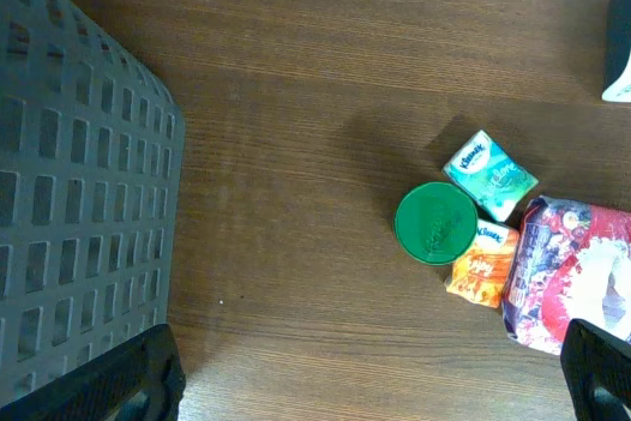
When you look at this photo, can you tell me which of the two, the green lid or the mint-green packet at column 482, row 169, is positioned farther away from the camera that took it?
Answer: the mint-green packet
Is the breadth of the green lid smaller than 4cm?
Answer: nope
